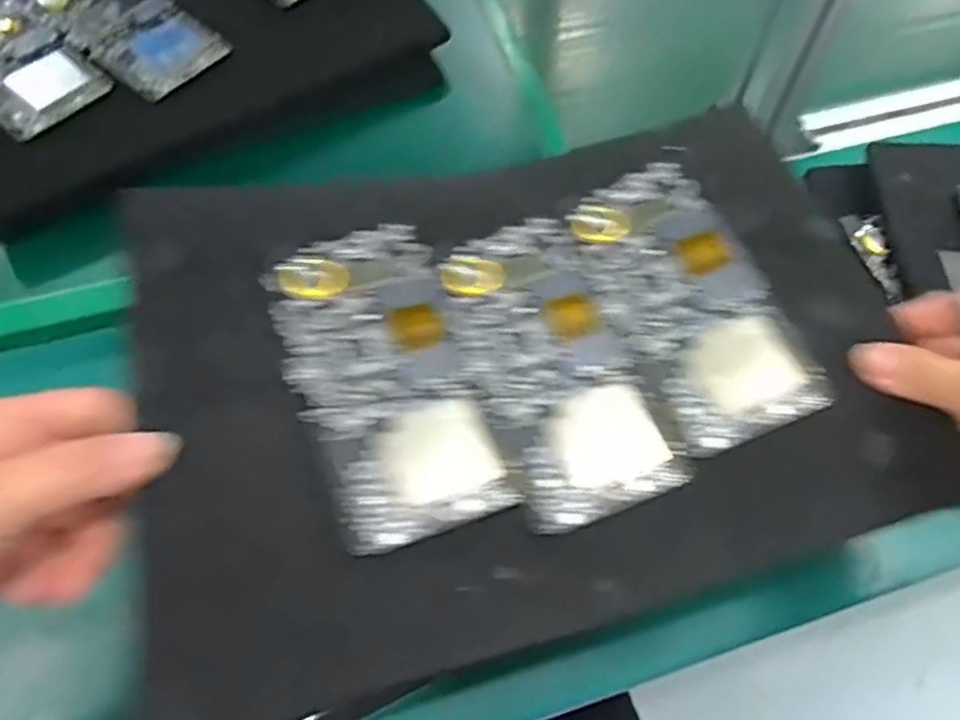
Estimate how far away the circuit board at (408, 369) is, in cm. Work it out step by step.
Opposite edges: (329, 241), (439, 534)
Real span ≈ 14.2 cm
Span in pixels = sqrt((439 - 329)^2 + (534 - 241)^2) = 313 px
Focal length ≈ 650 px
Depth = focal length * real span / span in pixels = 650 * 14.2 / 313 = 29.5 cm
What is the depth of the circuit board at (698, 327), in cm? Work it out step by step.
Opposite edges: (624, 174), (769, 432)
Real span ≈ 14.6 cm
Span in pixels = sqrt((769 - 624)^2 + (432 - 174)^2) = 296 px
Depth = focal length * real span / span in pixels = 650 * 14.6 / 296 = 32.1 cm
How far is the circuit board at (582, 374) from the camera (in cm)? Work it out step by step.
Opposite edges: (499, 228), (618, 512)
Real span ≈ 14.7 cm
Span in pixels = sqrt((618 - 499)^2 + (512 - 228)^2) = 308 px
Depth = focal length * real span / span in pixels = 650 * 14.7 / 308 = 31.0 cm
